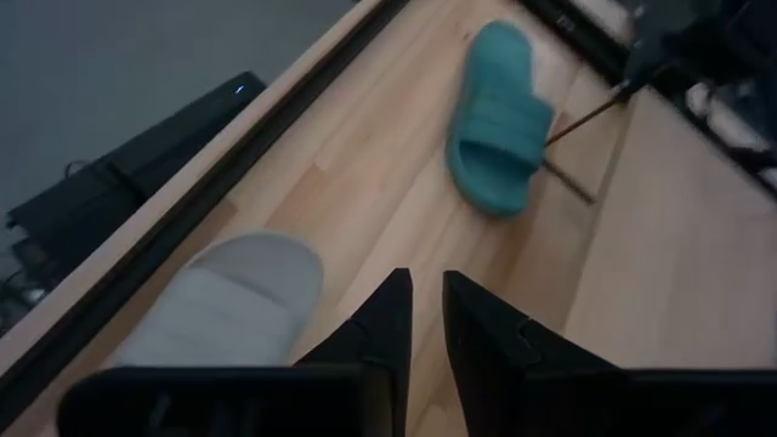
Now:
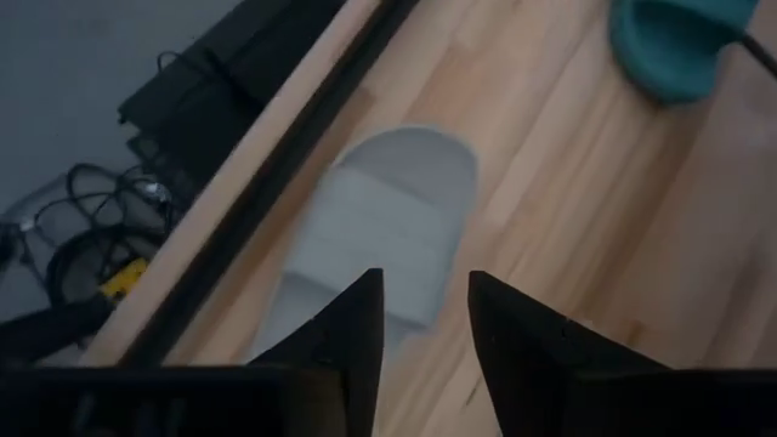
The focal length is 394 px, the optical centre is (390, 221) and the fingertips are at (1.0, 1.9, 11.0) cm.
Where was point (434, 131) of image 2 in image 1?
[286, 237]
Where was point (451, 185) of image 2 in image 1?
[297, 283]
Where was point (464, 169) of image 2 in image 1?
[311, 269]
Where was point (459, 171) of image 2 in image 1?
[303, 273]
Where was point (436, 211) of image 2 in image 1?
[278, 308]
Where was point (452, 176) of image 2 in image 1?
[296, 277]
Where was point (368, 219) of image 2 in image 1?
[210, 311]
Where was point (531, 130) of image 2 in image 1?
[379, 237]
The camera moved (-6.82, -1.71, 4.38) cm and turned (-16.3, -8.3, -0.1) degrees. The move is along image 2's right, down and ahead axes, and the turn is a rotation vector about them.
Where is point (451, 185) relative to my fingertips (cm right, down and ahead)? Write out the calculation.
Same point in image 1: (297, 283)
Lens distortion: small
With the camera's turn undone = (297, 283) rotated by (16.3, 8.3, 0.1) degrees = (356, 170)
Disparity in x = 356 - 451 = -95 px
Pixels from centre = 356 - 390 = -34 px
Depth = (focal length * move right - pixels from centre * move ahead) / disparity = (394 * (-6.82) - (-34) * 4.38) / (-95) = (-2687.08 - (-148.92)) / (-95) = -2538.16 / (-95) = 26.7 cm
Right of the camera = (x - centre x) * depth / focal length = (451 - 390) * 26.7 / 394 = 4.1 cm
Down from the camera = (y - centre y) * depth / focal length = (185 - 221) * 26.7 / 394 = -2.4 cm
From the fingertips = (right, down, depth) - fingertips = (4.1, -2.4, 26.7) - (1.0, 1.9, 11.0) = (3.1, -4.3, 15.7) cm
Between the fingers? no
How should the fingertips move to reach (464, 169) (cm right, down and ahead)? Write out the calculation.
Same point in image 1: (311, 269)
Lens distortion: small
With the camera's turn undone = (311, 269) rotated by (16.3, 8.3, 0.1) degrees = (369, 156)
Disparity in x = 369 - 464 = -95 px
Pixels from centre = 369 - 390 = -21 px
Depth = (focal length * move right - pixels from centre * move ahead) / disparity = (394 * (-6.82) - (-21) * 4.38) / (-95) = (-2687.08 - (-91.98)) / (-95) = -2595.1 / (-95) = 27.3 cm
Right of the camera = (x - centre x) * depth / focal length = (464 - 390) * 27.3 / 394 = 5.1 cm
Down from the camera = (y - centre y) * depth / focal length = (169 - 221) * 27.3 / 394 = -3.6 cm
From the fingertips = (right, down, depth) - fingertips = (5.1, -3.6, 27.3) - (1.0, 1.9, 11.0) = (4.1, -5.5, 16.3) cm
Between the fingers? no
